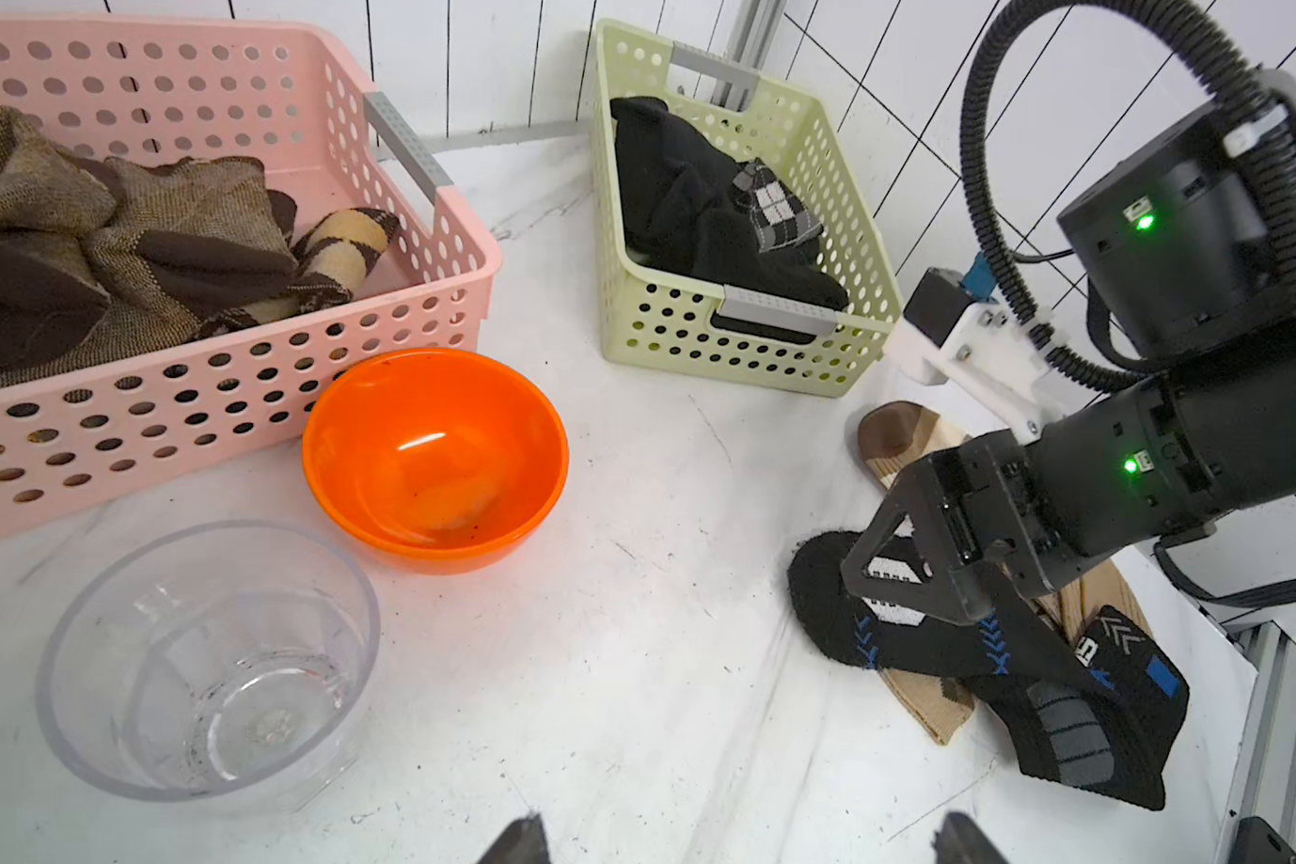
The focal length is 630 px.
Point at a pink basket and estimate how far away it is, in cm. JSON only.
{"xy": [89, 67], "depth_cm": 32.4}
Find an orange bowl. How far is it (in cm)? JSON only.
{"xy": [434, 450], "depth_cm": 32.8}
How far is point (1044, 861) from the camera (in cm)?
35.9
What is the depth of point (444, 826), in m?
0.262
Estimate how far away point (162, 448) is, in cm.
27.7
